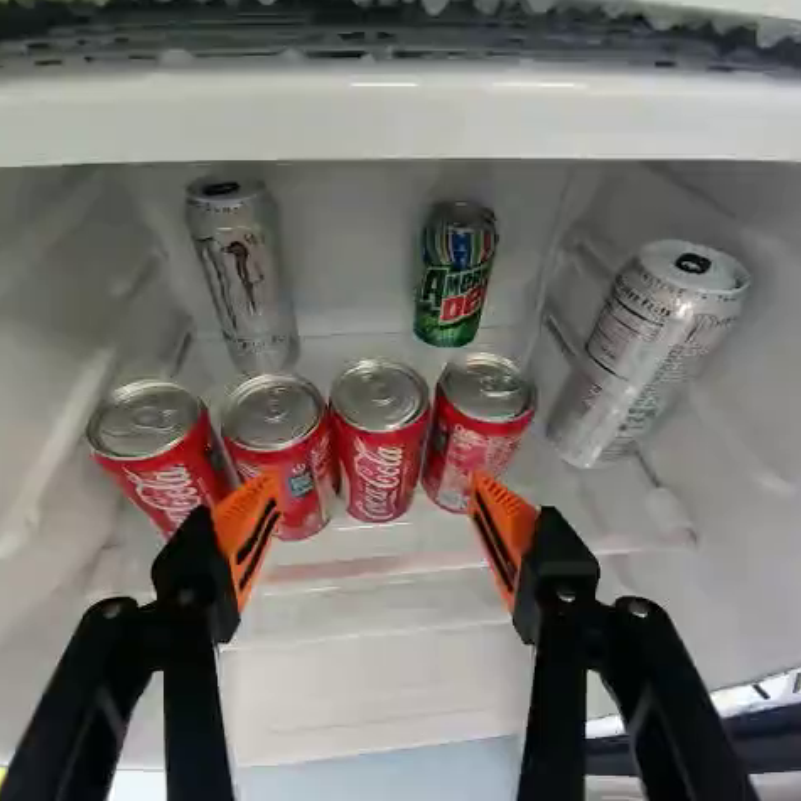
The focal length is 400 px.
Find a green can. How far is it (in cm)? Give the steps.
Location: (457, 275)
Endpoints: (445, 346), (464, 199)
Apparent size = sqrt((464 - 445)**2 + (346 - 199)**2) = 148 px
Physical size ~ 12.7 cm
Depth = focal length * physical size / apparent size = 400 * 12.7 / 148 = 34.3 cm
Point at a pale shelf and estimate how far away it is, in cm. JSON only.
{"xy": [434, 560], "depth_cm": 26.6}
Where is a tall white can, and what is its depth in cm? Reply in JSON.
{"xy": [650, 354], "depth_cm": 22.8}
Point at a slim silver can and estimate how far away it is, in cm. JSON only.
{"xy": [245, 279], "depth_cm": 29.9}
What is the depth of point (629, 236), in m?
0.311
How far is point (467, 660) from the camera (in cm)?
55.8
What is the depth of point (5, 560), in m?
0.185
